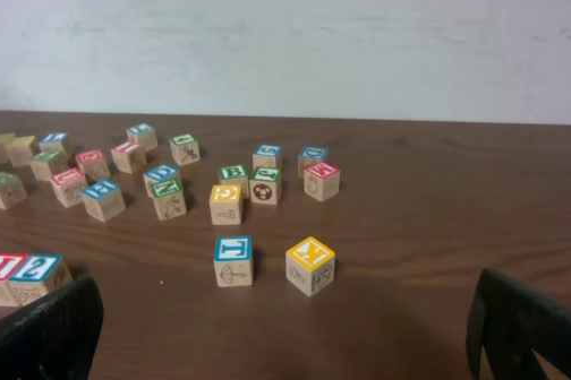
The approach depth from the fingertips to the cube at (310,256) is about 17 cm.
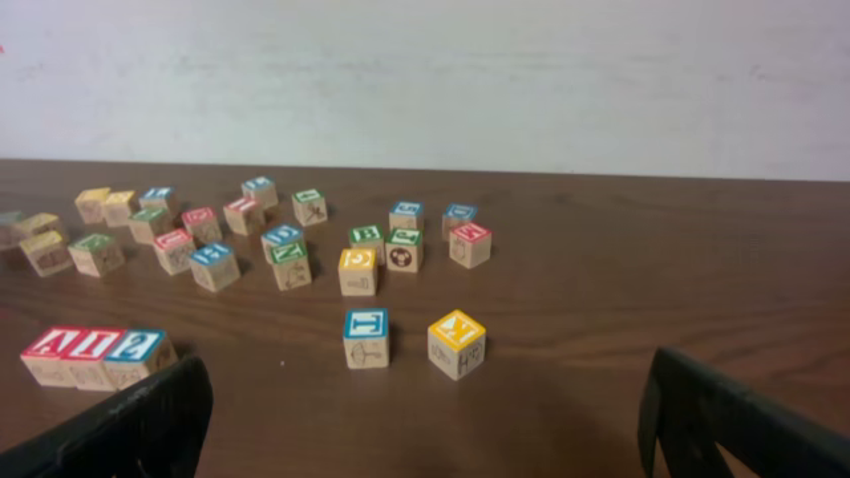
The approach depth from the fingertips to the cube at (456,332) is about 17 cm.
